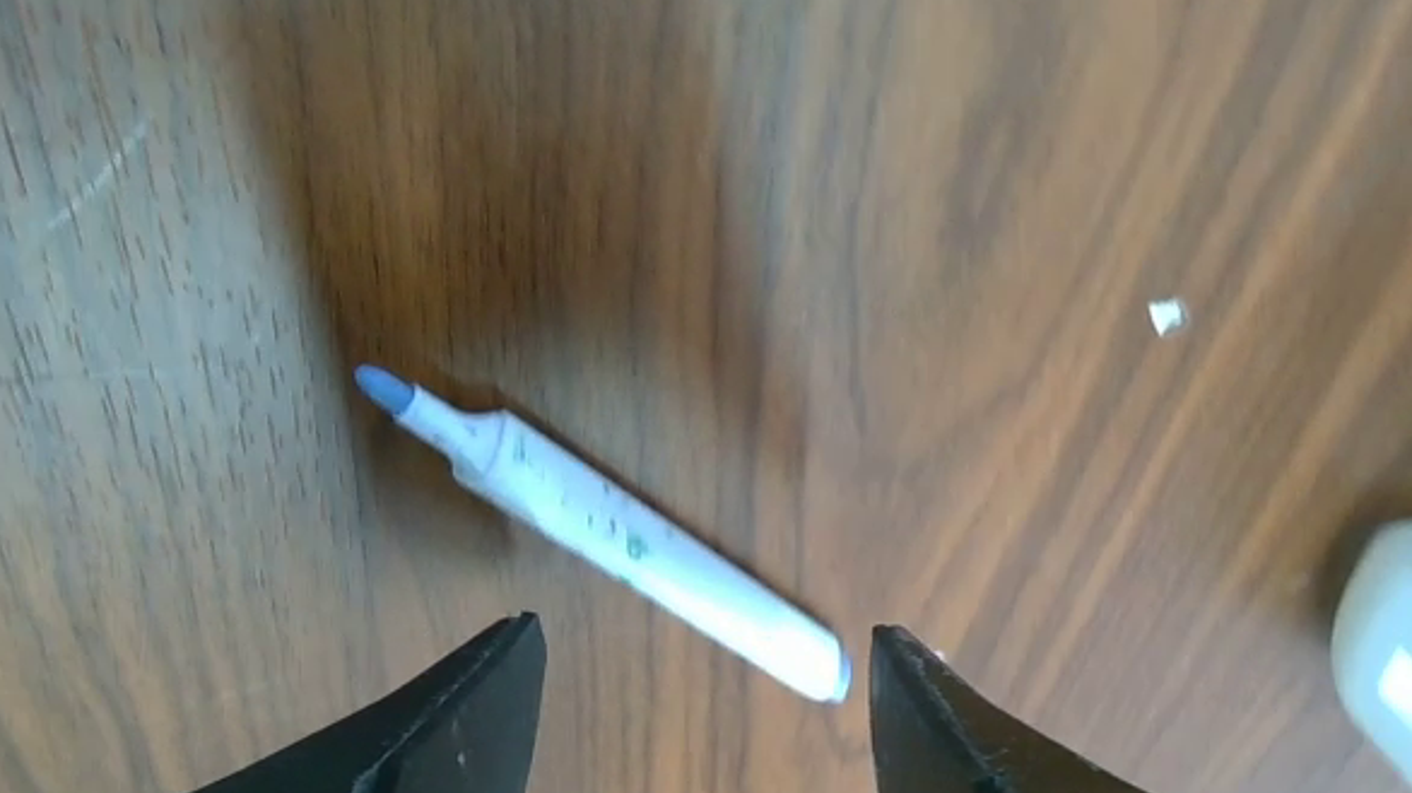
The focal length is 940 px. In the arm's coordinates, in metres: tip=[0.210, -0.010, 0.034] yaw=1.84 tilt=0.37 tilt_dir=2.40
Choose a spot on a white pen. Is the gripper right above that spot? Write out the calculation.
White pen: at (504, 459)
Going straight down, the gripper lands at: (676, 582)
Gap right in the image ~ -0.024 m
Gap up in the image ~ 0.028 m
Image right, in the arm's axes = (cos(yaw), sin(yaw)) = (cos(1.84), sin(1.84)) = (-0.266, 0.964)
Image up, in the arm's axes = (-sin(yaw), cos(yaw)) = (-0.964, -0.266)
Move = gap right * image right + gap up * image up = -0.024 * (-0.266, 0.964) + 0.028 * (-0.964, -0.266) = (-0.021, -0.031) m
Goal = tip + move = (0.210, -0.010) + (-0.021, -0.031) = (0.189, -0.041) m
Length of the move = sqrt((-0.021)**2 + (-0.031)**2) = 0.037 m
Lined up (within 0.02 m)? 0.037 >= 0.02, so no
